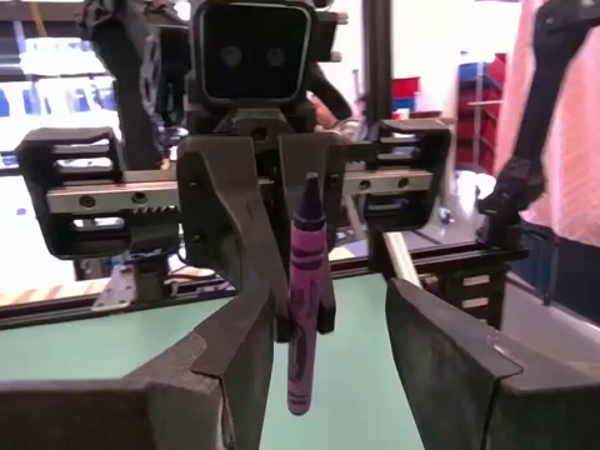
In this image, is the spot at x=464, y=270 over 2 metres away from the camera?
a) No
b) Yes
Answer:
a
Give me the depth of the spot at x=261, y=150.
a) 0.109 metres
b) 0.063 metres
c) 0.188 metres
d) 0.036 metres
Answer:
c
Estimate how far from the lens the spot at x=344, y=323 is.
a) 0.261 metres
b) 1.125 metres
c) 0.542 metres
d) 2.338 metres
Answer:
c
How far off is the spot at x=261, y=150 from the spot at x=420, y=294?
a) 0.168 metres
b) 0.245 metres
c) 0.115 metres
d) 0.358 metres
Answer:
c
What's the depth of the spot at x=420, y=294 in this frame?
a) 0.064 metres
b) 0.095 metres
c) 0.043 metres
d) 0.141 metres
Answer:
b
Can you tell me which is farther away, the spot at x=48, y=44 or the spot at x=489, y=95?
a) the spot at x=48, y=44
b) the spot at x=489, y=95
Answer:
b
